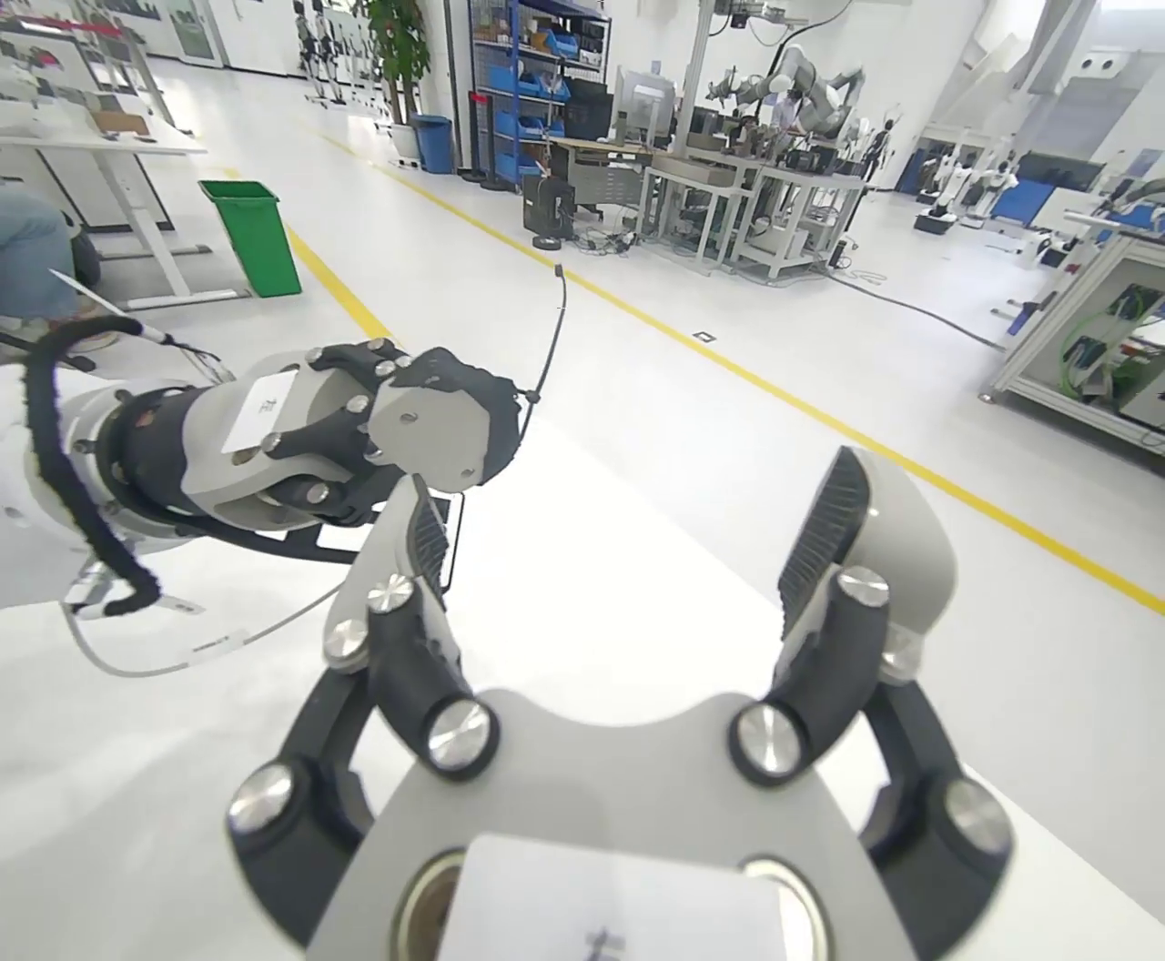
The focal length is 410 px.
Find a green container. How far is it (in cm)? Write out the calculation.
Position in the image: (248, 208)
Endpoints: (232, 245), (281, 221)
Apparent span = sqrt((281 - 232)**2 + (245 - 221)**2) = 55 px
Physical span ~ 24.4 cm
Depth = focal length * physical span / apparent span = 410 * 24.4 / 55 = 181.9 cm
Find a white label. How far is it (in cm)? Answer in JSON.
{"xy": [257, 419], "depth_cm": 16.1}
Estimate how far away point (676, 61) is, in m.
4.264
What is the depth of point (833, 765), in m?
0.352
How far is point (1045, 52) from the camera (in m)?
4.177
